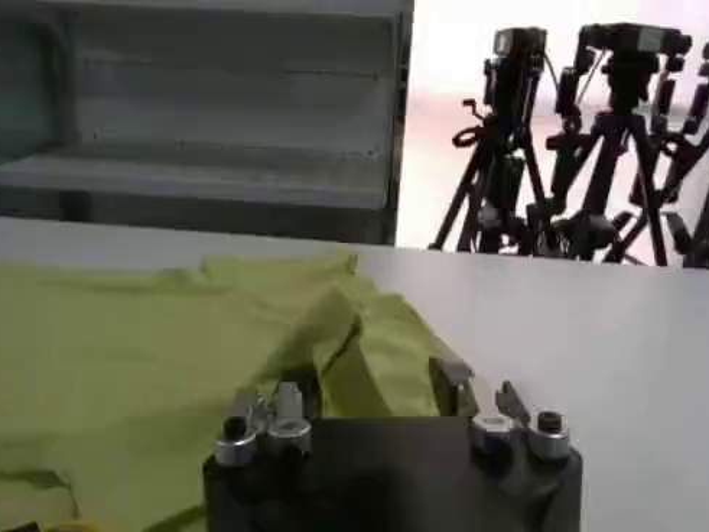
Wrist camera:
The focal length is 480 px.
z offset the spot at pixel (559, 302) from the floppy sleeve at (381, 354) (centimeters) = 9
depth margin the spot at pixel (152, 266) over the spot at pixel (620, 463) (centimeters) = 21
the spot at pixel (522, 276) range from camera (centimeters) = 47
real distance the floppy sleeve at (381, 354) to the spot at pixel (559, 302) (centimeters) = 19
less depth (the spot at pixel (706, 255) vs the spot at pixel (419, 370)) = spot at pixel (419, 370)
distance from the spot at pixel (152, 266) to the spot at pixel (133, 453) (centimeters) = 25
